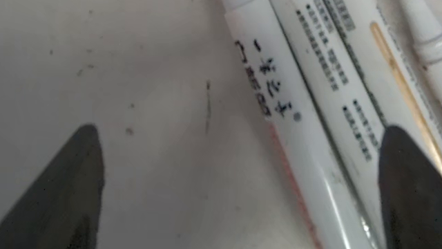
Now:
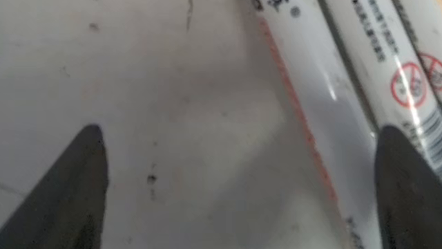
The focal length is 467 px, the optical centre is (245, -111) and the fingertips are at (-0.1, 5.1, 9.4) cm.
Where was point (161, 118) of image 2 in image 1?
[183, 212]
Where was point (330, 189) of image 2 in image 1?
out of view
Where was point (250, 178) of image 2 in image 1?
out of view
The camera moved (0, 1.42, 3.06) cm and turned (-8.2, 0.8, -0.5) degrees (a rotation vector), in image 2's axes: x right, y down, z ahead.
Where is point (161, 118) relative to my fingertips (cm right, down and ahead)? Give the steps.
Match in image 1: (183, 212)
Lens distortion: small
Corrected for the turn = (183, 212) rotated by (8.2, -0.8, 0.5) degrees = (179, 121)
Shift in x = 179 - 161 = 18 px
Pixels from centre = 179 - 245 = -66 px
Depth = (focal length × move right - pixels from centre × move ahead) / shift = (467 × 0 - (-66) × 3.06) / 18 = (0 - (-201.96)) / 18 = 201.96 / 18 = 11.2 cm
Right of the camera ≈ -2.0 cm
Down from the camera ≈ 5.1 cm
From the fingertips = (right, down, depth) - fingertips = (-2.0, 5.1, 11.2) - (-0.1, 5.1, 9.4) = (-1.9, 0.0, 1.8) cm
Is that point where the fingertips would close? no
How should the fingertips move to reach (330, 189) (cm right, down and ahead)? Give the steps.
Match in image 1: out of view, so can't triangulate
Depth by eye ≈ 10.4 cm
Right of the camera ≈ 1.9 cm
Down from the camera ≈ 6.3 cm
From the fingertips = (right, down, depth) - fingertips = (1.9, 6.3, 10.4) - (-0.1, 5.1, 9.4) = (2.0, 1.2, 1.0) cm
Is that point where the fingertips would close? maybe
